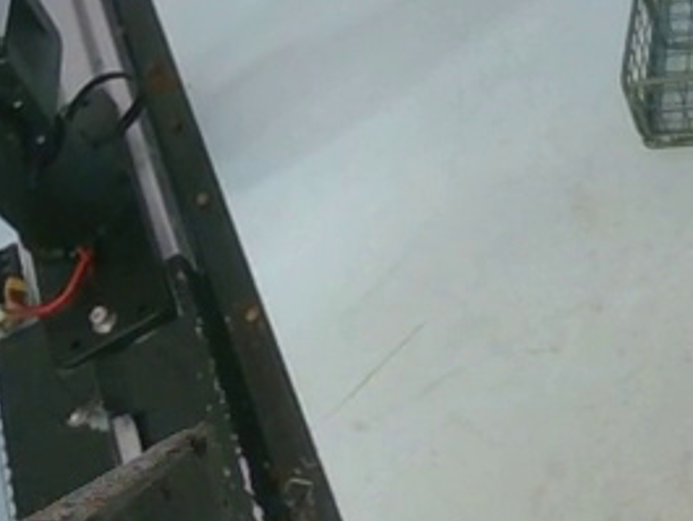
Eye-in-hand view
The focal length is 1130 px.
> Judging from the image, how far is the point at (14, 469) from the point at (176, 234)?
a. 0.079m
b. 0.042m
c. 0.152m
c
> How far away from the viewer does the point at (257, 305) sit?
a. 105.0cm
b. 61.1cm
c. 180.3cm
b
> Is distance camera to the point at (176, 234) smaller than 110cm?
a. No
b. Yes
b
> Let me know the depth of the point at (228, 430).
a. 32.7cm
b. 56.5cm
b
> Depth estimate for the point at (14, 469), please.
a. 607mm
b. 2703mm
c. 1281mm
a
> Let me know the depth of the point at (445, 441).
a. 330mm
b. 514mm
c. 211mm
b
